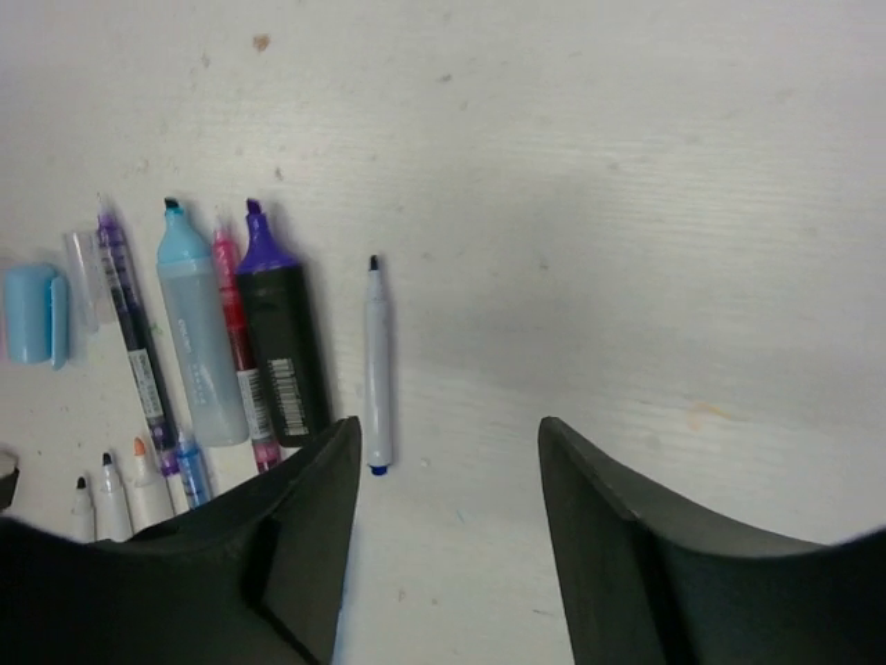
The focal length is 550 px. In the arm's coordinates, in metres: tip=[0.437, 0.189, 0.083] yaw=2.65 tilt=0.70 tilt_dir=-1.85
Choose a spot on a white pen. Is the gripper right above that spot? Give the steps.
White pen: pixel (380, 446)
Going straight down, the gripper lands at: (480, 356)
Error right in the picture ≈ -0.041 m
Error up in the picture ≈ -0.038 m
Picture right, in the arm's axes = (cos(yaw), sin(yaw)) = (cos(2.65), sin(2.65)) = (-0.882, 0.472)
Picture up, in the arm's axes = (-sin(yaw), cos(yaw)) = (-0.472, -0.882)
Move = error right × picture right + error up × picture up = -0.041 × (-0.882, 0.472) + (-0.038) × (-0.472, -0.882) = (0.054, 0.014) m
Target = tip + move = (0.437, 0.189) + (0.054, 0.014) = (0.491, 0.203) m
Distance to move = √(0.054² + 0.014²) = 0.056 m
Lined up (within 0.02 m)? 0.056 ≥ 0.02, so no
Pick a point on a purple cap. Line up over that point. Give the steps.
Purple cap: pixel (266, 255)
Going straight down, the gripper lands at: (480, 356)
Error right in the picture ≈ -0.079 m
Error up in the picture ≈ 0.039 m
Picture right, in the arm's axes = (cos(yaw), sin(yaw)) = (cos(2.65), sin(2.65)) = (-0.882, 0.472)
Picture up, in the arm's axes = (-sin(yaw), cos(yaw)) = (-0.472, -0.882)
Move = error right × picture right + error up × picture up = -0.079 × (-0.882, 0.472) + 0.039 × (-0.472, -0.882) = (0.051, -0.072) m
Target = tip + move = (0.437, 0.189) + (0.051, -0.072) = (0.488, 0.117) m
Distance to move = √(0.051² + (-0.072)²) = 0.088 m
Lined up before moving (within 0.02 m)? 0.088 ≥ 0.02, so no
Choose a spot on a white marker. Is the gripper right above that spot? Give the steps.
White marker: pixel (80, 511)
Going straight down, the gripper lands at: (480, 356)
Error right in the picture ≈ -0.189 m
Error up in the picture ≈ -0.081 m
Picture right, in the arm's axes = (cos(yaw), sin(yaw)) = (cos(2.65), sin(2.65)) = (-0.882, 0.472)
Picture up, in the arm's axes = (-sin(yaw), cos(yaw)) = (-0.472, -0.882)
Move = error right × picture right + error up × picture up = -0.189 × (-0.882, 0.472) + (-0.081) × (-0.472, -0.882) = (0.205, -0.018) m
Target = tip + move = (0.437, 0.189) + (0.205, -0.018) = (0.642, 0.171) m
Distance to move = √(0.205² + (-0.018)²) = 0.206 m
Lined up (within 0.02 m)? 0.206 ≥ 0.02, so no
